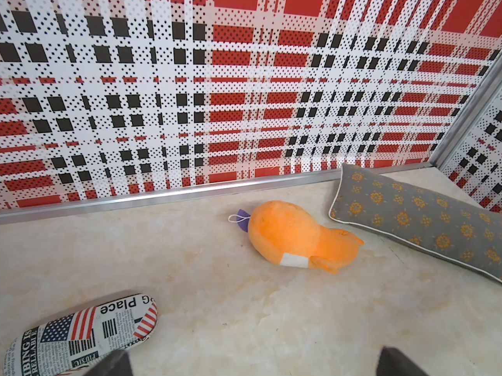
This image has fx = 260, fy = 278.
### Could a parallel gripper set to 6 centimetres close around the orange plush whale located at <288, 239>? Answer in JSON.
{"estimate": false}

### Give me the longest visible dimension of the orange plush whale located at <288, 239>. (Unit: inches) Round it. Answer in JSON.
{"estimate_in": 7}

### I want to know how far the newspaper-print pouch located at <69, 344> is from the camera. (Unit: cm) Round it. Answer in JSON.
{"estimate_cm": 31}

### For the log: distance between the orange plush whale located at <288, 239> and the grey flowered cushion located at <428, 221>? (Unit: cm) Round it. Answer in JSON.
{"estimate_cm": 32}

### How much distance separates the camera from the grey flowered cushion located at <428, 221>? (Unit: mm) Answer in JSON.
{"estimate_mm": 519}

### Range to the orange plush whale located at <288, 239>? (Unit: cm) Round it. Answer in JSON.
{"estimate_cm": 40}

